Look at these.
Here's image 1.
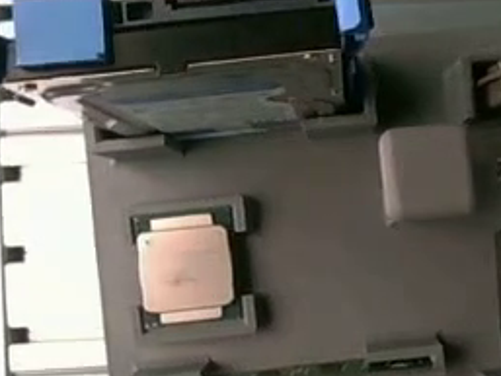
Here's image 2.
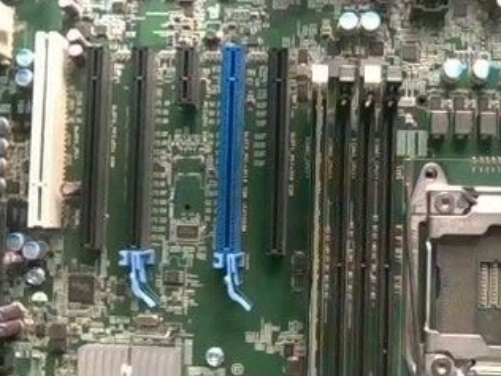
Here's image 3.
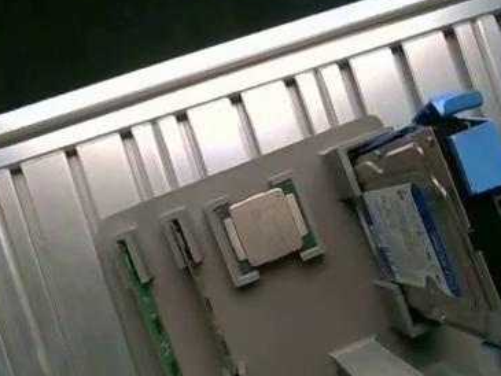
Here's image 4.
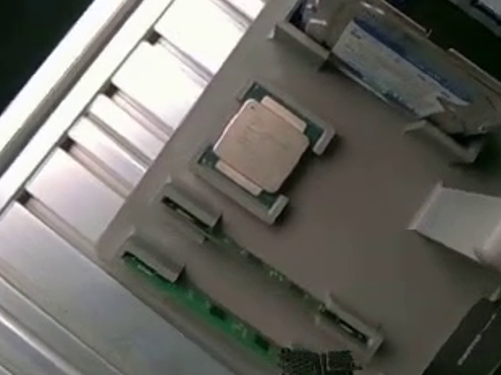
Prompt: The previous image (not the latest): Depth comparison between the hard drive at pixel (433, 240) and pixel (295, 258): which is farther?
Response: Pixel (295, 258) sits farther back.

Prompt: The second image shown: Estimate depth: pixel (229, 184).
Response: 10.9 inches, roughly.

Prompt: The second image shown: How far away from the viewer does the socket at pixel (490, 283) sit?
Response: Approximately 10.4 inches.

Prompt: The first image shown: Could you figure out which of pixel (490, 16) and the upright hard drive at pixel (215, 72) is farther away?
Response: Looks like pixel (490, 16).

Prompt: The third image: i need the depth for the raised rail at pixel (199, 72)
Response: 15.0 inches from the camera.

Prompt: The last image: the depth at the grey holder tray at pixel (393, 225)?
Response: It's roughly 14.5 inches from the lens.

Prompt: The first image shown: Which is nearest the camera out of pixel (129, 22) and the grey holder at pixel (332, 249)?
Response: Pixel (129, 22) is in front.

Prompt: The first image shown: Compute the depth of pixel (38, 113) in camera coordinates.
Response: Roughly 15.8 inches.

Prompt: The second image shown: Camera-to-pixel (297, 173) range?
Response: Roughly 11.0 inches.

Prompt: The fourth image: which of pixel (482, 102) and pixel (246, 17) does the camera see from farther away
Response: Pixel (246, 17) is more distant.

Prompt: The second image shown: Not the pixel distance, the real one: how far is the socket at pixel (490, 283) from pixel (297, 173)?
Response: Roughly 3.8 inches in a straight line.

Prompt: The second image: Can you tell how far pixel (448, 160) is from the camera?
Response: The depth is 10.7 inches.

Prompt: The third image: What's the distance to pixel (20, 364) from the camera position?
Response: Looks like 13.9 inches.

